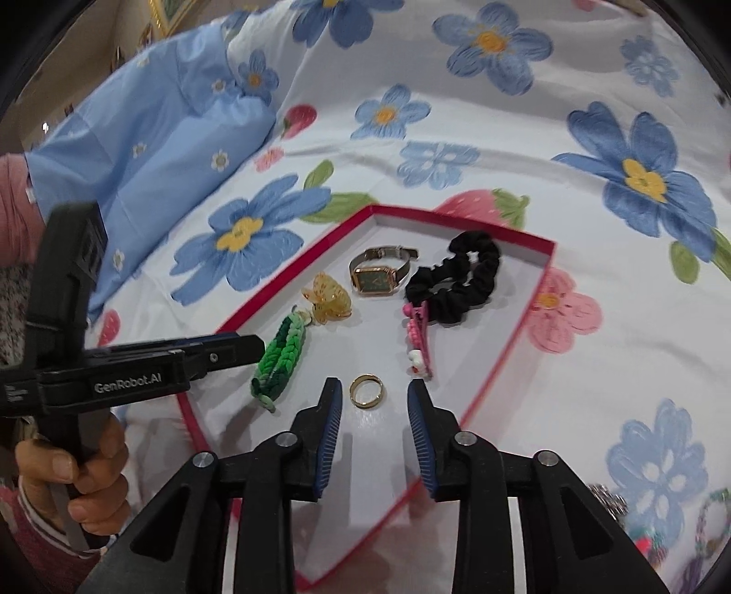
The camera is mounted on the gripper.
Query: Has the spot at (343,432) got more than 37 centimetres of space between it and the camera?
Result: No.
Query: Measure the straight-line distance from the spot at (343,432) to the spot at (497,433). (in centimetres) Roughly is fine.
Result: Roughly 10 centimetres in a straight line.
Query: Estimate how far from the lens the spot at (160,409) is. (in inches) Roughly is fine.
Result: About 7 inches.
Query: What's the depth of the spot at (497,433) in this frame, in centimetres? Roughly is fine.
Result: Approximately 14 centimetres.
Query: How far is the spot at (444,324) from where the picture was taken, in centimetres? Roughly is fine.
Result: It's roughly 20 centimetres from the lens.
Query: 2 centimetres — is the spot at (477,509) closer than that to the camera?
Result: No.
